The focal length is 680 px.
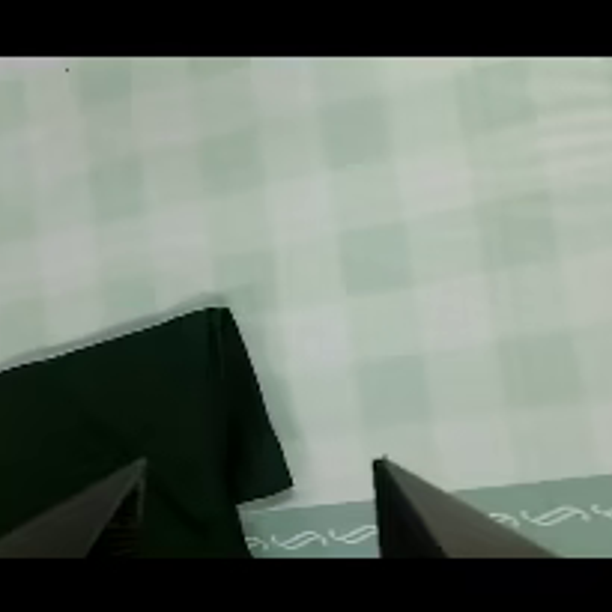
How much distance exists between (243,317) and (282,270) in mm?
38

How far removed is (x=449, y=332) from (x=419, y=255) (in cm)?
4.9

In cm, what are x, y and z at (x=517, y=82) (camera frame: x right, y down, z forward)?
(12.0, -12.7, 41.0)

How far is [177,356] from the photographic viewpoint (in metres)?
0.425

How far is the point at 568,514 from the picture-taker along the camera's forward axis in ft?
1.247

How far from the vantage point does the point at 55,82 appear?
0.468 metres

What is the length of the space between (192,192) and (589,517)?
30.0cm

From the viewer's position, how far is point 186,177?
441 millimetres

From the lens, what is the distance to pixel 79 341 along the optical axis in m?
0.441

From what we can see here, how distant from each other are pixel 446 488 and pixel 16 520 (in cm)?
27.5

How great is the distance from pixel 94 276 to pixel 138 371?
7.2cm

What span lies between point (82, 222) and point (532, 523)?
333 mm

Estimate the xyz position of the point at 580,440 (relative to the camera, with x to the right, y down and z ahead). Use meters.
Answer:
(0.150, 0.074, 0.384)

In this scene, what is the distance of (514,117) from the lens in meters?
0.409

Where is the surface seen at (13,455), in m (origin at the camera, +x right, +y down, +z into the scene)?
(-0.194, 0.099, 0.437)

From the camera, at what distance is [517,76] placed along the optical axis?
1.348 feet

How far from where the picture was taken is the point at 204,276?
1.414 feet

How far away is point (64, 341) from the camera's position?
1.453 ft
